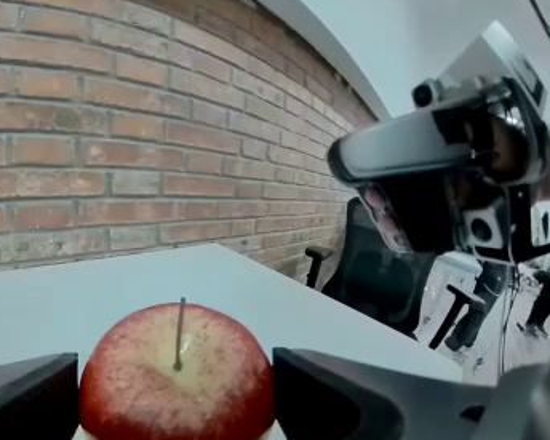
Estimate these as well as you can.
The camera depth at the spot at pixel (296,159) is ninety-one centimetres.
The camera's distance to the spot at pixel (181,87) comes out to forty-seven centimetres.
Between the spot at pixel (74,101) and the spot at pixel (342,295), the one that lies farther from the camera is the spot at pixel (342,295).
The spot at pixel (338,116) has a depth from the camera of one hundred fifteen centimetres.
